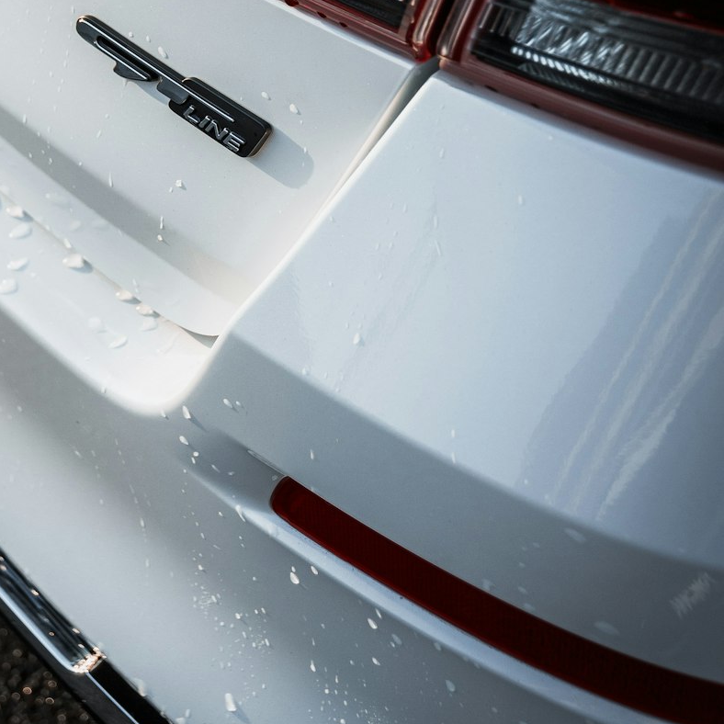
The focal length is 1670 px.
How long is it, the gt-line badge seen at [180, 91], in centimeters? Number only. 10.7
